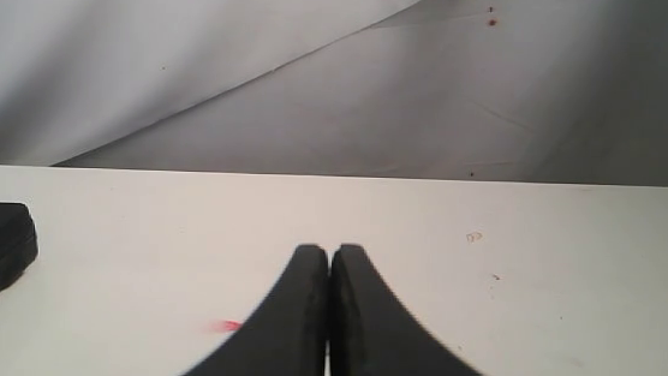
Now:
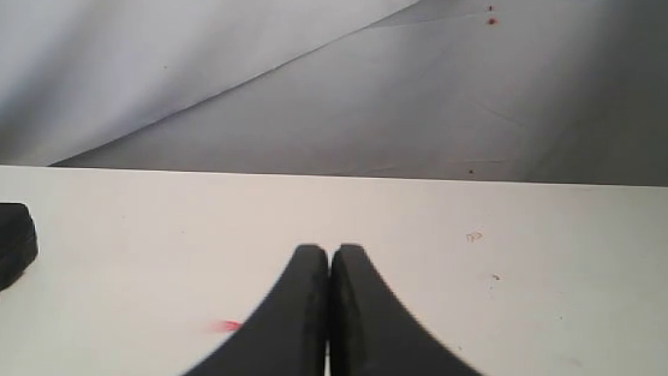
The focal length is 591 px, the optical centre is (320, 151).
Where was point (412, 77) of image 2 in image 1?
[412, 78]
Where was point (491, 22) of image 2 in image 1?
[492, 23]
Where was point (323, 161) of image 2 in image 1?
[323, 162]
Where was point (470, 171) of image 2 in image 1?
[470, 171]
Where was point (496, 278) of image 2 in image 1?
[497, 278]
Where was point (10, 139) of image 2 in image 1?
[10, 140]
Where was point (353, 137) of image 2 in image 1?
[354, 138]
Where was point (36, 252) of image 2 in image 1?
[36, 252]
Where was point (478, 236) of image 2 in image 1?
[479, 236]
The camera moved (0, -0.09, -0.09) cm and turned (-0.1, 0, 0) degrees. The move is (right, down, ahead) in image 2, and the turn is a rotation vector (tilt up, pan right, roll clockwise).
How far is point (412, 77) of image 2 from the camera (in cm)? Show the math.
In image 1: (412, 78)
Lens distortion: small
Without the rotation = (412, 78) rotated by (0.1, 0, 0) degrees = (412, 77)
Parallax in x = 412 - 412 = 0 px, too small to triangulate
Depth by eye ~ 92.0 cm
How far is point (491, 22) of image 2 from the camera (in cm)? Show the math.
In image 1: (492, 23)
Lens distortion: small
Without the rotation = (492, 23) rotated by (0.1, 0, 0) degrees = (492, 22)
Parallax in x = 492 - 491 = 1 px, too small to triangulate
Depth by eye ~ 87.5 cm
